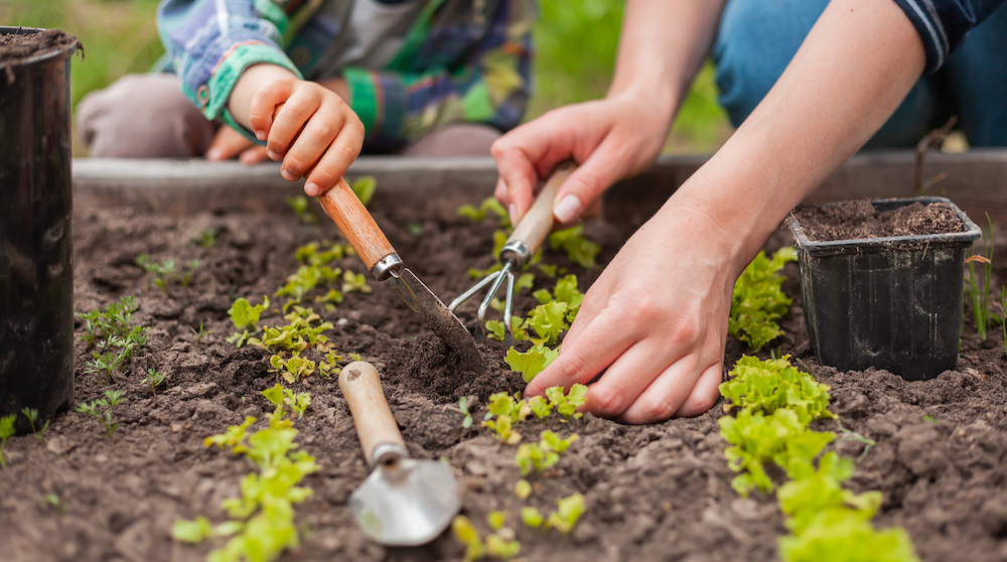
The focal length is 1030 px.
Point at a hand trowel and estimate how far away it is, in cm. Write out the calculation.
Position in the image: (394, 474)
Edge pixels: (349, 364), (422, 543)
Span in pixels = sqrt((422 - 349)**2 + (543 - 364)**2) = 193 px
Real span ~ 10.1 cm
Depth = focal length * real span / span in pixels = 1030 * 10.1 / 193 = 53.9 cm
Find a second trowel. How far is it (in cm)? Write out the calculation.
Position in the image: (397, 272)
Edge pixels: (326, 191), (483, 373)
Span in pixels = sqrt((483 - 326)**2 + (373 - 191)**2) = 240 px
Real span ~ 15.0 cm
Depth = focal length * real span / span in pixels = 1030 * 15.0 / 240 = 64.4 cm
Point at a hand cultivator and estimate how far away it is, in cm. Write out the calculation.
Position in the image: (517, 254)
Edge pixels: (476, 336), (565, 163)
Span in pixels = sqrt((565 - 476)**2 + (336 - 163)**2) = 195 px
Real span ~ 13.8 cm
Depth = focal length * real span / span in pixels = 1030 * 13.8 / 195 = 72.9 cm
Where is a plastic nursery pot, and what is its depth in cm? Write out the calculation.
Position in the image: (886, 296)
Edge pixels: (804, 306), (961, 288)
Span in pixels = sqrt((961 - 804)**2 + (306 - 288)**2) = 158 px
Real span ~ 9.8 cm
Depth = focal length * real span / span in pixels = 1030 * 9.8 / 158 = 63.9 cm
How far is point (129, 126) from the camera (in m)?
1.038
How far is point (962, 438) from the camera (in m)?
0.572
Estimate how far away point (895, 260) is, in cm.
63.0
